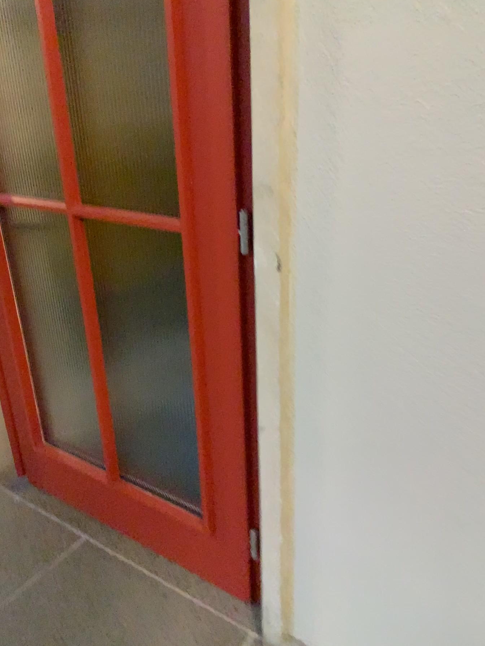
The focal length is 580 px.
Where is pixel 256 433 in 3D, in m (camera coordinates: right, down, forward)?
(0.03, 0.27, 1.40)

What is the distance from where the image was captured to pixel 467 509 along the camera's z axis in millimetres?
1070

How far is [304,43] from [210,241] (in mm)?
474

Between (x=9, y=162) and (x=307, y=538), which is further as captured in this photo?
(x=9, y=162)

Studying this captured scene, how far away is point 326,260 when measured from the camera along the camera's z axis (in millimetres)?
1061

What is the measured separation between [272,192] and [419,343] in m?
0.38

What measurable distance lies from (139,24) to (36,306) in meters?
1.67

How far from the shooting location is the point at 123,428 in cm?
240

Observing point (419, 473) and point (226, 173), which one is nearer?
point (419, 473)

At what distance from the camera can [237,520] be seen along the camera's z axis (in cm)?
157

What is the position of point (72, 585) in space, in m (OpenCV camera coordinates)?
(-0.52, 0.80, 1.76)

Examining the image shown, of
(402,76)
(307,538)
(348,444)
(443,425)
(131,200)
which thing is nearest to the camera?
(402,76)

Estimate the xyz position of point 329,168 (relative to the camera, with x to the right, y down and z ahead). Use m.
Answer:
(0.15, -0.27, 1.00)

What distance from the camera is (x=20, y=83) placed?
1817mm

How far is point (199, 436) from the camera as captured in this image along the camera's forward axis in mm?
1519

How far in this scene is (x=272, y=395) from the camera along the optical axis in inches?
47.7

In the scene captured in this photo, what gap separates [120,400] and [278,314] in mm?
1506

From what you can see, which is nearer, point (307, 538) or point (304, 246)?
point (304, 246)

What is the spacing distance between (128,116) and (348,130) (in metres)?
2.32

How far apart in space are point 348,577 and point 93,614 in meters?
0.79

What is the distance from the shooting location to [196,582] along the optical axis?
176 centimetres

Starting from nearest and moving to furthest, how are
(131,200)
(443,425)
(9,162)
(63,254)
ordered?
1. (443,425)
2. (9,162)
3. (63,254)
4. (131,200)

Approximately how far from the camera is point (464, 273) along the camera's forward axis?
0.93 metres
